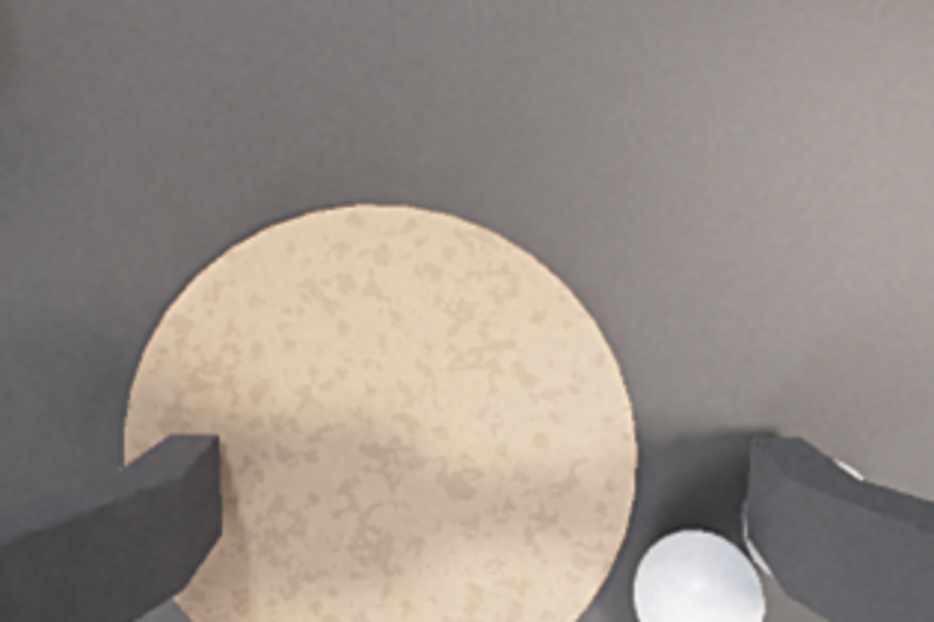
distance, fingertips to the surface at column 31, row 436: 8.8cm
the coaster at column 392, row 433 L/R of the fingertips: left
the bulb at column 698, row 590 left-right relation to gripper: right
